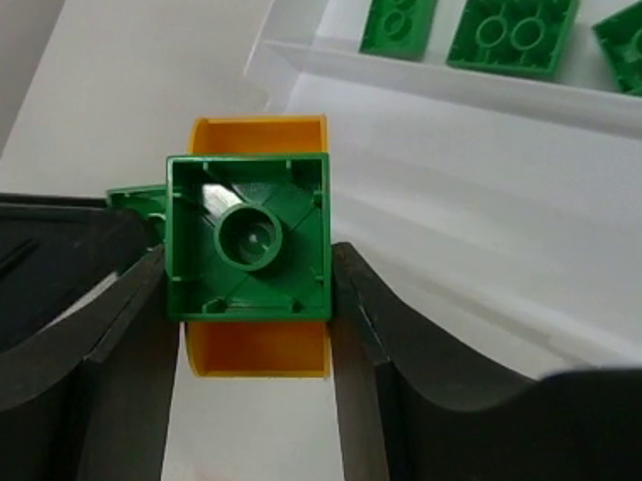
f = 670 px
The width across the green lego at (x=248, y=215) works out to 3.1 centimeters.
